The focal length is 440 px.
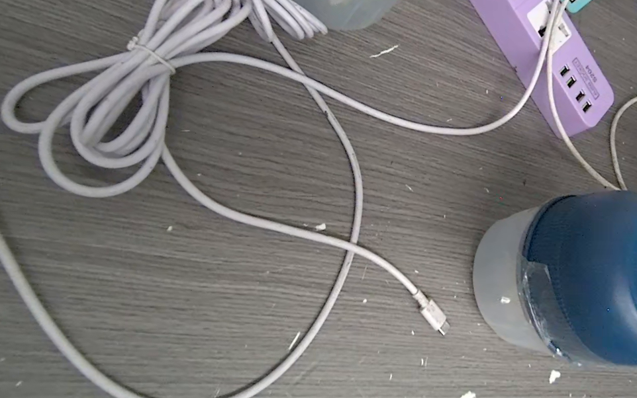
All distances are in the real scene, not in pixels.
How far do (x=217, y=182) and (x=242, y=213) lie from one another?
19 mm

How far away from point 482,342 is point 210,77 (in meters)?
0.220

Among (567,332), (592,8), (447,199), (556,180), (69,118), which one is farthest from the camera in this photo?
(592,8)

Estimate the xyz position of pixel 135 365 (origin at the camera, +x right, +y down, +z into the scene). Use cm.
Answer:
(-7.6, 6.9, 22.8)

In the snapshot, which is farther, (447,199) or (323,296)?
(447,199)

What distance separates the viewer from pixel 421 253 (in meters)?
0.274

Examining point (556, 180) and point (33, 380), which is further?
point (556, 180)

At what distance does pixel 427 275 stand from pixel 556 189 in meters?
0.133

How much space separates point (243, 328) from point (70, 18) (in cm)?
16.1

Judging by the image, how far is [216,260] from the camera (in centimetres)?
24.3

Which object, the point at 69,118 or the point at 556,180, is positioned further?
the point at 556,180

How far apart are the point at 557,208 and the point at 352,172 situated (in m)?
0.120

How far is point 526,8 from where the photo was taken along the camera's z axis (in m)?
0.292

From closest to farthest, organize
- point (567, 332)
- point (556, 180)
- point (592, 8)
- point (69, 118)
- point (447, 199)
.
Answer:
point (567, 332) → point (69, 118) → point (447, 199) → point (556, 180) → point (592, 8)

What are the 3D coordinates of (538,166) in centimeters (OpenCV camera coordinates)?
(16.8, -2.3, 31.1)

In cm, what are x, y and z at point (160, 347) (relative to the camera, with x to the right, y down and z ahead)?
(-6.7, 6.3, 23.1)

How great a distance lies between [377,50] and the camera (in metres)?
0.287

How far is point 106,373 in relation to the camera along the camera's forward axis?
22.5 centimetres

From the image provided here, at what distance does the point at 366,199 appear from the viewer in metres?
0.270

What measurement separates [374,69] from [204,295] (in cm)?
15.8

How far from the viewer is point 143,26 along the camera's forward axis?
0.253m

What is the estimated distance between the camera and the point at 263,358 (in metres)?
0.241

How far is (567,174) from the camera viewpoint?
319 mm
